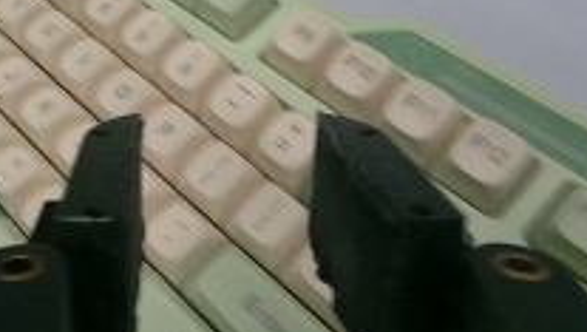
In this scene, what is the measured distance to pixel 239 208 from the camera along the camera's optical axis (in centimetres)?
15.3

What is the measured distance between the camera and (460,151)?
0.158 metres

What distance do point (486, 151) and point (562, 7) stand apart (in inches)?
3.94

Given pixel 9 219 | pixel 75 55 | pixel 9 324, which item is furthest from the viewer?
pixel 75 55

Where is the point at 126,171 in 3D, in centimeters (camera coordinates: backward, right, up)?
(-8.2, -2.3, -0.1)

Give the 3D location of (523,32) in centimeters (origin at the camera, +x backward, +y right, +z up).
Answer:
(-22.3, 7.6, 4.5)

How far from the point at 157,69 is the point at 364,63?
5.7 centimetres

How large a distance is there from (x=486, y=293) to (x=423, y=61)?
0.383 ft

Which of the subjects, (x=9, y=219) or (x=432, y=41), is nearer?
(x=9, y=219)

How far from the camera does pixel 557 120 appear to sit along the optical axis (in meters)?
0.170

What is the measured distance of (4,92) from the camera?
170 millimetres

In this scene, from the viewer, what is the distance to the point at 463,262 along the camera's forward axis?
0.077 meters

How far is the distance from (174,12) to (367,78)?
0.064 metres

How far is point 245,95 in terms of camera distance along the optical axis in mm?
165

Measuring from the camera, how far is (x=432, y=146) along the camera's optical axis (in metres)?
0.162

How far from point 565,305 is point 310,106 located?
0.354 ft

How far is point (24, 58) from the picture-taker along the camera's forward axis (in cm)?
18.0

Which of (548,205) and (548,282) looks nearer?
(548,282)

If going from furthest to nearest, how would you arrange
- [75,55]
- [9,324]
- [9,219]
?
[75,55] → [9,219] → [9,324]

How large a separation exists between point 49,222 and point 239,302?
7.7 centimetres

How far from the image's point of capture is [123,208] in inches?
2.90

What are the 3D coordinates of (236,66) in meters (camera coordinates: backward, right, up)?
(-0.177, -0.017, 0.029)

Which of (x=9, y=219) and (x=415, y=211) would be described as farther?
(x=9, y=219)
